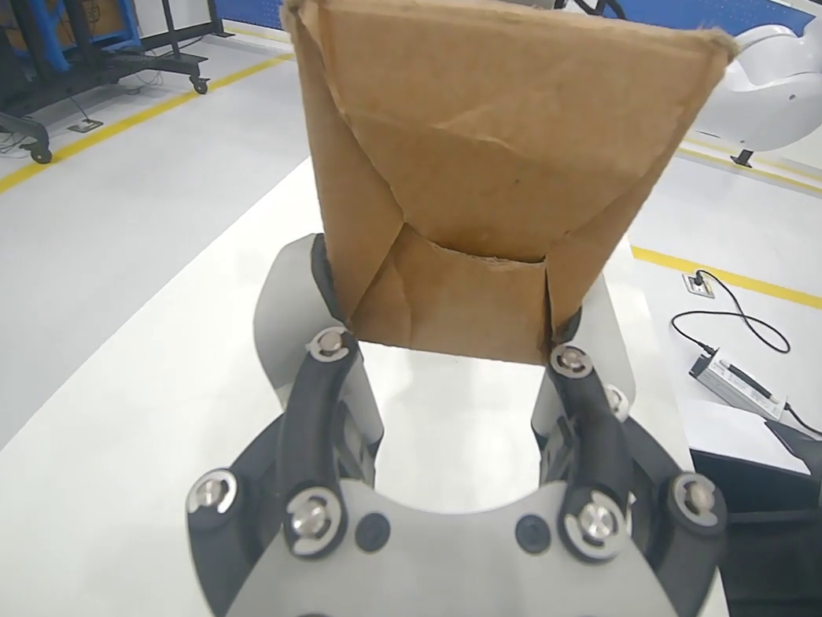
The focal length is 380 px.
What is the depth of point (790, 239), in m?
2.052
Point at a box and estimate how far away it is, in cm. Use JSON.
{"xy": [487, 147], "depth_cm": 7.5}
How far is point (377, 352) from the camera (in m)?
0.397
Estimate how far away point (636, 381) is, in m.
0.447
